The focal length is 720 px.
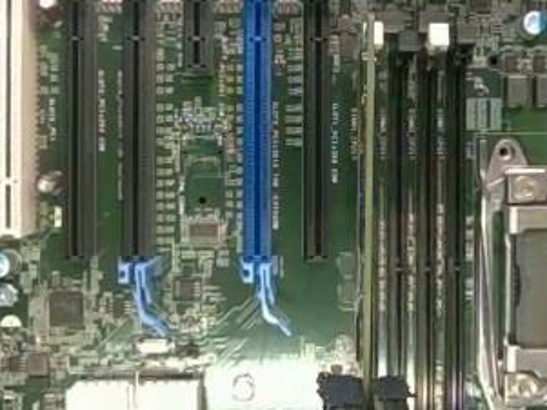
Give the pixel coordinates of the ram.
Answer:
[371, 218]

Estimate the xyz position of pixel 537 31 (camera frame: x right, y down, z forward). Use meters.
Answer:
(0.092, -0.060, 0.238)

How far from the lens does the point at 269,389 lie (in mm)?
259

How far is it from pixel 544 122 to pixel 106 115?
0.504 ft

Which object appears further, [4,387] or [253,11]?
[4,387]

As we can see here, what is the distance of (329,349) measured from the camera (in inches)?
10.10

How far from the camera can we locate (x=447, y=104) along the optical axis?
9.64 inches

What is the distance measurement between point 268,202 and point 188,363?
0.063 m

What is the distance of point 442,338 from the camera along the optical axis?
0.253 metres

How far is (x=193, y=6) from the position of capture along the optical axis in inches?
9.39

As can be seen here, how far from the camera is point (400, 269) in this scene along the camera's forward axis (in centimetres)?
25.1

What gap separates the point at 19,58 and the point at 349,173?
11.7 cm

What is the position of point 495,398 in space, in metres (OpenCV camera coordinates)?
(0.079, 0.068, 0.254)

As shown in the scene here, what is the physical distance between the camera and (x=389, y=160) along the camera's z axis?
24.8cm

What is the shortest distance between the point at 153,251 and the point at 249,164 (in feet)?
0.148

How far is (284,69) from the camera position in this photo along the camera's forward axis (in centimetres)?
24.8
